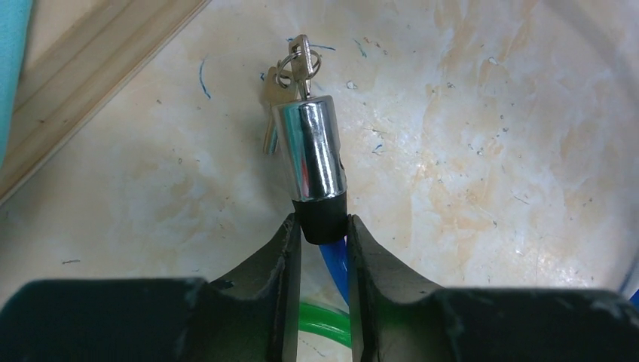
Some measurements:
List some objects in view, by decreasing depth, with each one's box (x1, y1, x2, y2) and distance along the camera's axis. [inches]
1. green plastic tube: [299, 302, 351, 348]; 6.6 in
2. silver key: [263, 66, 296, 155]; 6.2 in
3. silver key: [289, 35, 315, 100]; 5.5 in
4. wooden board: [0, 0, 209, 204]; 4.3 in

